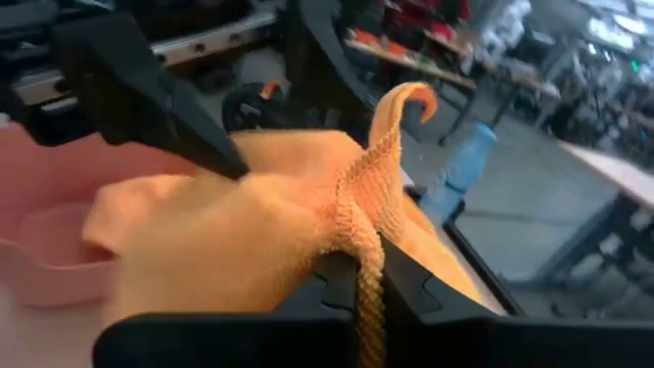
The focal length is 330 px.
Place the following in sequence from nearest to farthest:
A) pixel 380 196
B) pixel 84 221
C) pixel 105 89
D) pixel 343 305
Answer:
pixel 343 305 < pixel 380 196 < pixel 105 89 < pixel 84 221

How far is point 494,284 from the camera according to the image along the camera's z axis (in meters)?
0.596

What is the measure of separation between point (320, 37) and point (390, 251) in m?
0.104

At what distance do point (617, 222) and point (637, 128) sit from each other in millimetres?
2529

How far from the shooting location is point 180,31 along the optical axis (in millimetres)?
157

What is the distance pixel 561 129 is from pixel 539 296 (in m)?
3.202

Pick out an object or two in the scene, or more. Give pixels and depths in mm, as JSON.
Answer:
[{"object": "orange microfiber towel", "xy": [255, 235], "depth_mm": 98}]

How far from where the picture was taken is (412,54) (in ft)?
10.703

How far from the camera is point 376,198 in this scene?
0.318 feet

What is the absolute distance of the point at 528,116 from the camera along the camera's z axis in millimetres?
4493

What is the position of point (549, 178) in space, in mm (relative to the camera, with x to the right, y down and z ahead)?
(2679, -82, 3986)

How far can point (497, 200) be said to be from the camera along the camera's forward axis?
298.1 cm

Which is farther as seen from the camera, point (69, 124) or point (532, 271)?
point (532, 271)

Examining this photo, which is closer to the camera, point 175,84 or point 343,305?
point 343,305

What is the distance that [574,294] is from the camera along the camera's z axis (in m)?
2.120

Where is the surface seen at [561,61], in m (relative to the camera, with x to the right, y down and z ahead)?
(2.826, -1.498, 3.973)

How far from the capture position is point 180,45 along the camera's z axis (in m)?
0.157

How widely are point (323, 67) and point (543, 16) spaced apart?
15.675 feet
